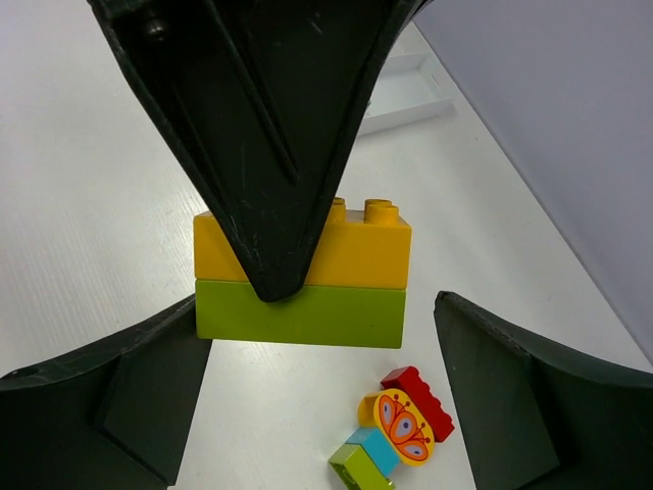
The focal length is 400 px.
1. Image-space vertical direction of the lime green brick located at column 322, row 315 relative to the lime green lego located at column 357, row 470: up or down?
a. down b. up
b
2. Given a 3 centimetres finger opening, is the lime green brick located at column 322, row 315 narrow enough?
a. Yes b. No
a
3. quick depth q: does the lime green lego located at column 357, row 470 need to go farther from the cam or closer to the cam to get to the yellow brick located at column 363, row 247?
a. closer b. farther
a
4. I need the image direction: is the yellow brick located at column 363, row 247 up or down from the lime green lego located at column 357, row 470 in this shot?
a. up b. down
a
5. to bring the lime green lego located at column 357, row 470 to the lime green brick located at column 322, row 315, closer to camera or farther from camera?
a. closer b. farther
a
